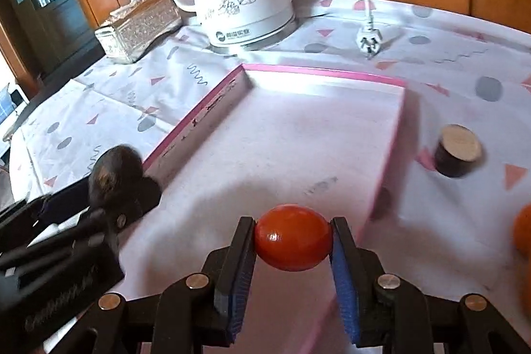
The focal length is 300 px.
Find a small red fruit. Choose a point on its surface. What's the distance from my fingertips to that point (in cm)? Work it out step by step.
Where the fingertips would meet: pixel (293, 227), depth ≈ 12.9 cm
Small red fruit: pixel (294, 238), depth ≈ 10.6 cm
Ahead = object depth − fingertip depth = 10.6 − 12.9 = -2.3 cm
Right of the fingertips ≈ 0.0 cm
Down from the fingertips ≈ -0.2 cm
Distance = √(ahead² + right² + down²) = √((-2.3)² + 0.0² + (-0.2)²) = 2.3 cm
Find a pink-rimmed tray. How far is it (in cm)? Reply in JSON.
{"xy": [272, 137], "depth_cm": 27.1}
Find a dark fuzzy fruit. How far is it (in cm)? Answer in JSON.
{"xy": [118, 169], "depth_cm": 14.6}
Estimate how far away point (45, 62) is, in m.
2.837
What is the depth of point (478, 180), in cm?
20.1
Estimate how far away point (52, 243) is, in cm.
8.5
